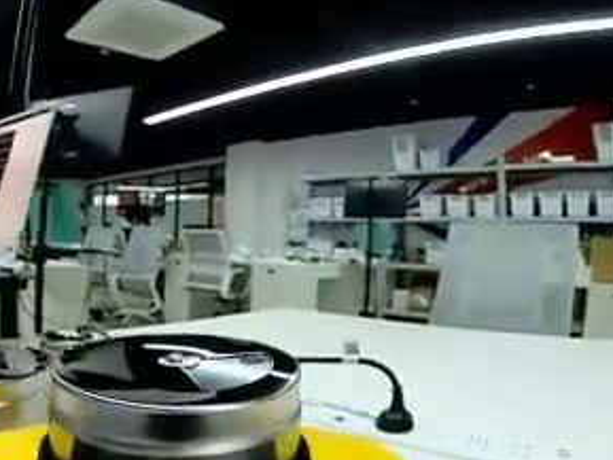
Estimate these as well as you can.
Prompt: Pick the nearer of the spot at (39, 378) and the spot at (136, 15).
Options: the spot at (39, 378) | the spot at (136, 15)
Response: the spot at (39, 378)

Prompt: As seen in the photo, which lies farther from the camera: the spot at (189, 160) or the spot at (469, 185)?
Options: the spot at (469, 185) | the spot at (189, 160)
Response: the spot at (189, 160)

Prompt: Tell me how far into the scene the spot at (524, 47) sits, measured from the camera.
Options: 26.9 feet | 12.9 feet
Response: 12.9 feet

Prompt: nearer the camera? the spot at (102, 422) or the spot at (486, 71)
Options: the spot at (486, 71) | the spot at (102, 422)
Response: the spot at (102, 422)

